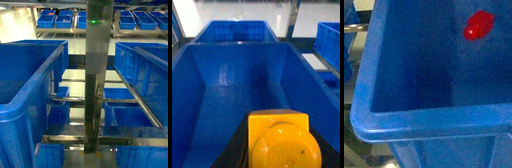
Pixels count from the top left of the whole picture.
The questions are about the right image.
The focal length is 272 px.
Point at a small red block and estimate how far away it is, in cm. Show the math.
Location: (477, 24)
Edge pixels: (465, 38), (490, 13)
Size in pixels = sqrt((490 - 465)^2 + (38 - 13)^2) = 35 px
Physical size ≈ 6.6 cm
Depth = focal length * physical size / size in pixels = 272 * 6.6 / 35 = 51.3 cm
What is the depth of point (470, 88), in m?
0.439
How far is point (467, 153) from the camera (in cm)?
24.6
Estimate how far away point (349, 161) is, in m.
0.818
